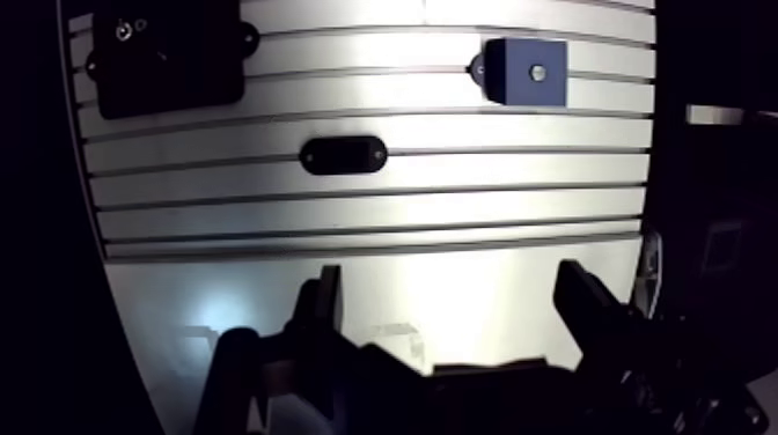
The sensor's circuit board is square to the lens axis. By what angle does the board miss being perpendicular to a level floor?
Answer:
~72°
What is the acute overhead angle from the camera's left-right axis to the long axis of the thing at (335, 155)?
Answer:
~0°
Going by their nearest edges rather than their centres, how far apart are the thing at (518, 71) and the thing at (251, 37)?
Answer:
~26.1cm
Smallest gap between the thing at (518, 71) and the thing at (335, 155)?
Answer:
~13.5cm
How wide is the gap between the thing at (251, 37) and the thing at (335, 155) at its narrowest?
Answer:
~12.7cm
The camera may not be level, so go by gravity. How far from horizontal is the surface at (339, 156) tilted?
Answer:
~20°
